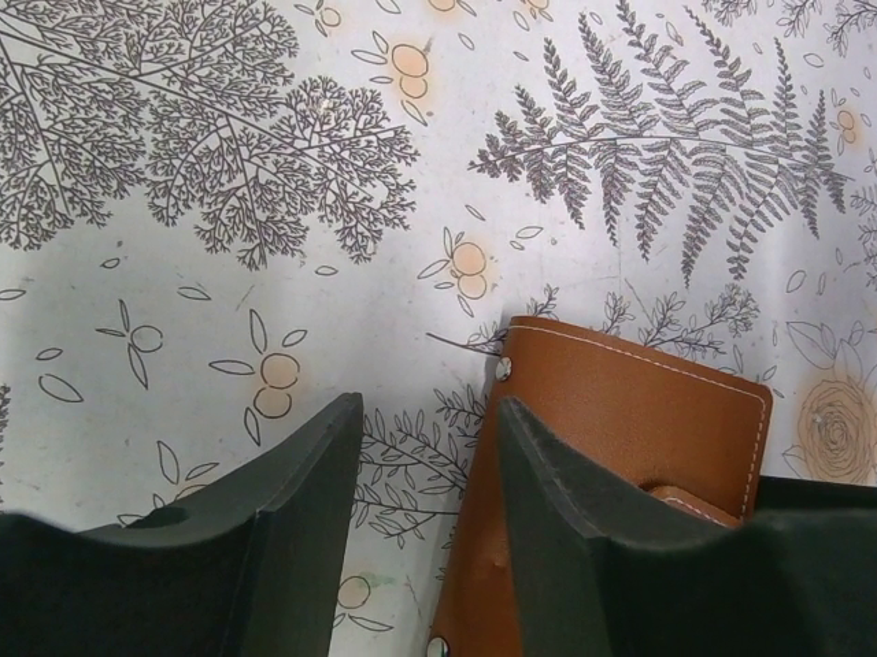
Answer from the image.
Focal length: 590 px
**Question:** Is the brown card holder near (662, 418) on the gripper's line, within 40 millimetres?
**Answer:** no

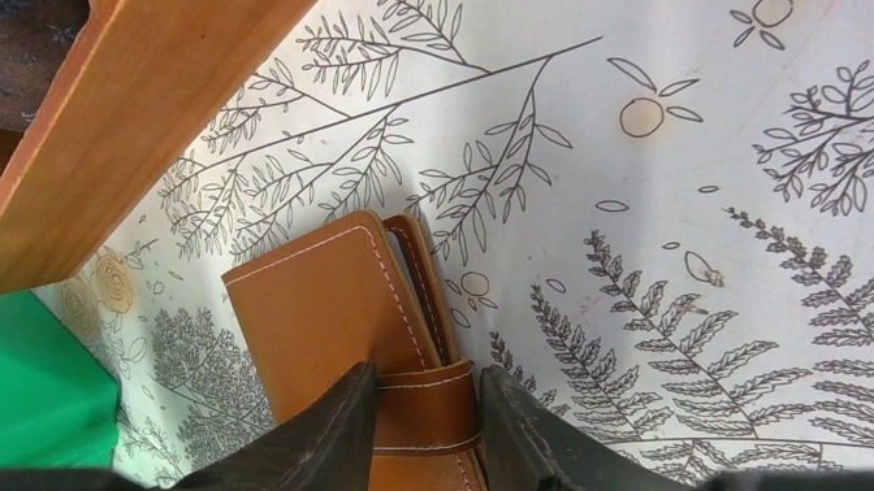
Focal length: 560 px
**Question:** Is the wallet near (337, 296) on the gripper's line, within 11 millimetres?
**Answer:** no

